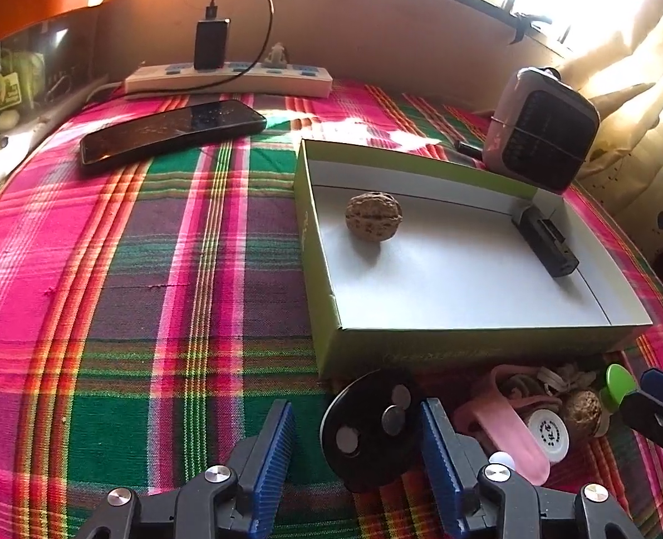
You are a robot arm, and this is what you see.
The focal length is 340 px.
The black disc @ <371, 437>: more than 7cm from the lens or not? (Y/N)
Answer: Y
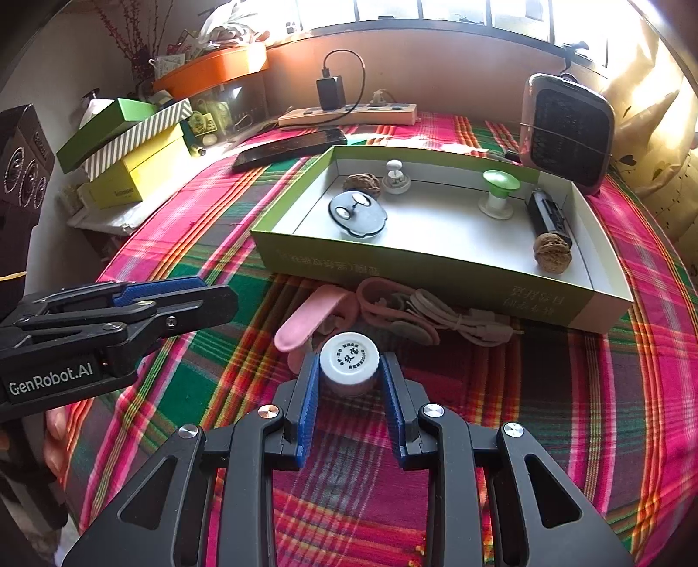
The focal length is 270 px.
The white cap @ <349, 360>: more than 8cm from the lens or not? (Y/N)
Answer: Y
